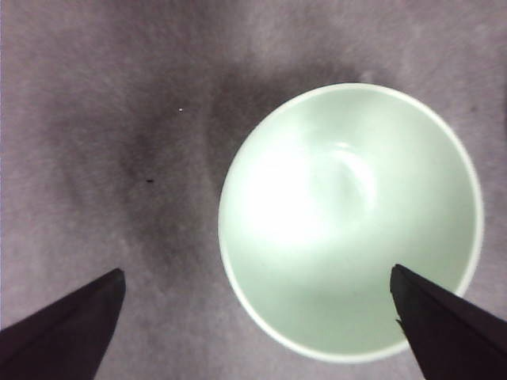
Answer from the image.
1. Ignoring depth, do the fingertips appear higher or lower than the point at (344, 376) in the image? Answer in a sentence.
In the image, the fingertips appear higher than the point at (344, 376).
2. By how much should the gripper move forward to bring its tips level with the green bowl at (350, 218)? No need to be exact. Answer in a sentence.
Along the tool axis, the green bowl at (350, 218) sits beyond the tool tip by 4in.
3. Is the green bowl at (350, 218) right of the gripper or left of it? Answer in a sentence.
Relative to the end effector, the green bowl at (350, 218) falls on the right.
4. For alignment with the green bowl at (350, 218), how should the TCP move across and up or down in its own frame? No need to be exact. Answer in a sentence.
The in-plane displacement from the gripper axis to the green bowl at (350, 218) amounts to 2in to the right and 1in down.
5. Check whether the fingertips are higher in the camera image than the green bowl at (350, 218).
No.
